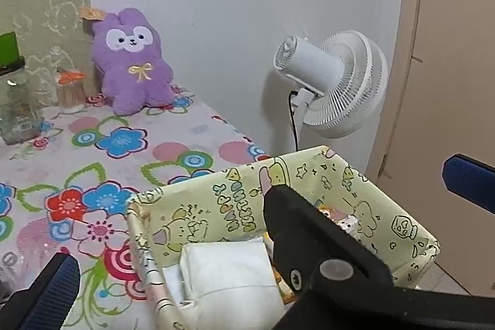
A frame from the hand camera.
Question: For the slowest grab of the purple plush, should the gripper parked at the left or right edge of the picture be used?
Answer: Right.

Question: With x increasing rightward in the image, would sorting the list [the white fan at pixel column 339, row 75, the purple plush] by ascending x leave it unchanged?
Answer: No.

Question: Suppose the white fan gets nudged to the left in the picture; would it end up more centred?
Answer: Yes.

